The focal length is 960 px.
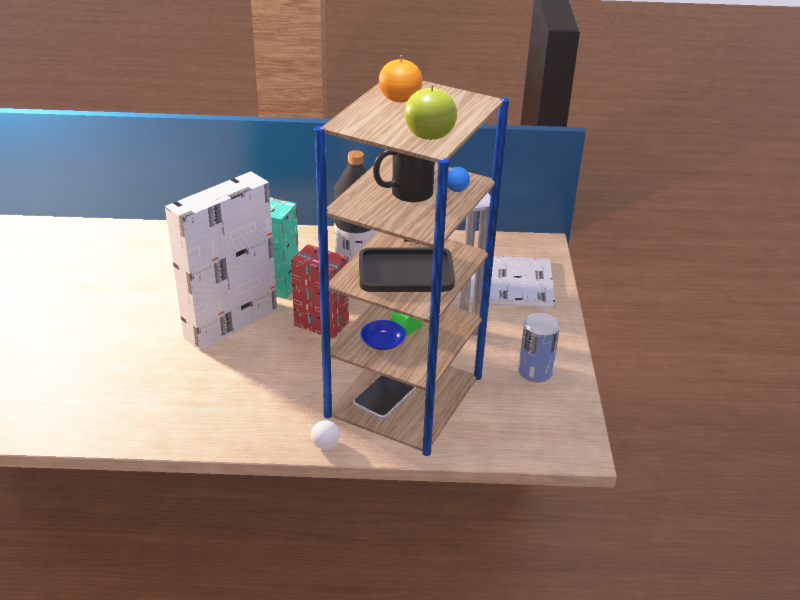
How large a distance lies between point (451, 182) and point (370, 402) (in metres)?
0.458

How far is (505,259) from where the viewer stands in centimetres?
213.5

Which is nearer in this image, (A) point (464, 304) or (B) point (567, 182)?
(A) point (464, 304)

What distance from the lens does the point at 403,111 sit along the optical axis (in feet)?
4.760

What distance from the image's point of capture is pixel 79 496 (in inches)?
103.12

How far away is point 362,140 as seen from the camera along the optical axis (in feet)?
4.517

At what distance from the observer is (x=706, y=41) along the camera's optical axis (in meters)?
5.378

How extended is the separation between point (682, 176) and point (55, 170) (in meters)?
2.797

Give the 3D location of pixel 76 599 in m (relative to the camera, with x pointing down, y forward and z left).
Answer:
(0.732, 2.356, 0.791)

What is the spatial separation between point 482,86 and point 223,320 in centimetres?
322.9

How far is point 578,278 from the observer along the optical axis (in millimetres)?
3503

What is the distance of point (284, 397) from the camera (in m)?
1.777

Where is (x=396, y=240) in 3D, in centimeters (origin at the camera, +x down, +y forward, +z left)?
(-10.4, 168.3, 0.6)

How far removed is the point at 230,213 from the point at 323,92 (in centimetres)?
214.3

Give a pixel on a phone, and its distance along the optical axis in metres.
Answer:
(383, 396), 1.765 metres

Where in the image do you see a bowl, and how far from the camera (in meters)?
[382,334], 1.691 meters

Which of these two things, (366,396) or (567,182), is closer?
(366,396)

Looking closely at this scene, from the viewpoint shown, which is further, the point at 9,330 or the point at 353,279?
the point at 9,330

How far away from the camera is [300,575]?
7.970ft
